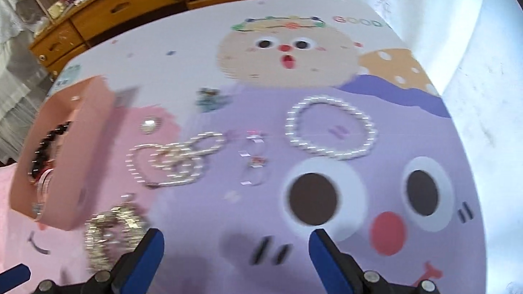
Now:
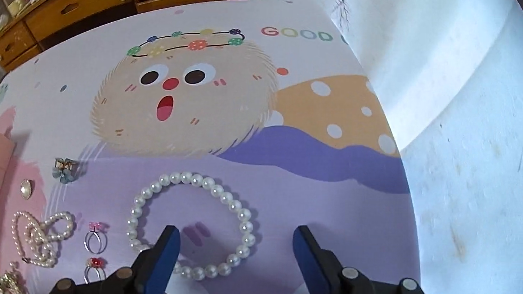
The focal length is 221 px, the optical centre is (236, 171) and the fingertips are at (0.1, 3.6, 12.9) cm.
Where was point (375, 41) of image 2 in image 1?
[412, 25]
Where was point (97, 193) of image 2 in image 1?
[248, 114]
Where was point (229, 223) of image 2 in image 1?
[356, 125]
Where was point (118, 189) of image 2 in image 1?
[268, 110]
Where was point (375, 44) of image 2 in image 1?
[412, 27]
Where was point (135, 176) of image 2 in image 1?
[281, 100]
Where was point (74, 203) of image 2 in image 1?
[222, 124]
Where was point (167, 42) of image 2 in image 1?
[266, 23]
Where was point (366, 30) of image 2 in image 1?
[405, 18]
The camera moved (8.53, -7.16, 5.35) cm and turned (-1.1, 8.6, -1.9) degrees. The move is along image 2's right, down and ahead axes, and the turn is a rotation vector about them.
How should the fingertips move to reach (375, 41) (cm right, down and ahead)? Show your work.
Match in image 1: (412, 25)
Lens distortion: too large to triangulate
Depth by eye ≈ 14.8 cm
Right of the camera ≈ 12.9 cm
Down from the camera ≈ -12.1 cm
From the fingertips = (right, down, depth) - fingertips = (12.9, -12.1, 14.8) - (0.1, 3.6, 12.9) = (12.8, -15.7, 1.9) cm
Is that point where the fingertips would close? no
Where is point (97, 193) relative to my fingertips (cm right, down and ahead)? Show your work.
Match in image 1: (248, 114)
Lens distortion: too large to triangulate
Depth by eye ≈ 13.8 cm
Right of the camera ≈ -10.2 cm
Down from the camera ≈ 1.6 cm
From the fingertips = (right, down, depth) - fingertips = (-10.2, 1.6, 13.8) - (0.1, 3.6, 12.9) = (-10.3, -2.0, 0.9) cm
Is that point where the fingertips would close? no
